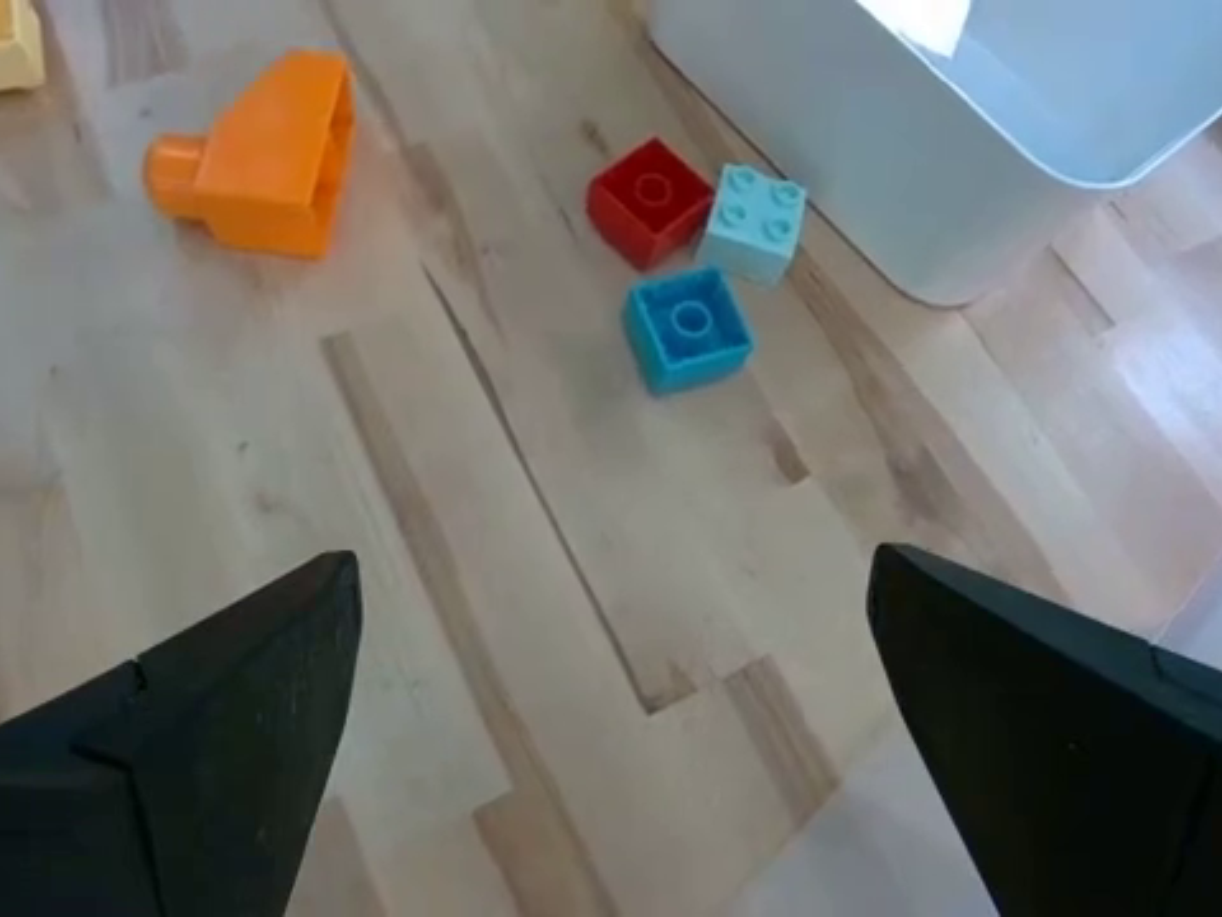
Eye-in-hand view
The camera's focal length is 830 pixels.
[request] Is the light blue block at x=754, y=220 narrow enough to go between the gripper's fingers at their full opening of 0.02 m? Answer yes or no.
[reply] No
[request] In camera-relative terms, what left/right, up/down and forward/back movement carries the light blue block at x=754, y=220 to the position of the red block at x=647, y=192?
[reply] Left 0.037 m; up 0.011 m; forward 0.003 m
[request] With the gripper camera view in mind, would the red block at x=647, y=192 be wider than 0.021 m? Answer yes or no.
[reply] Yes
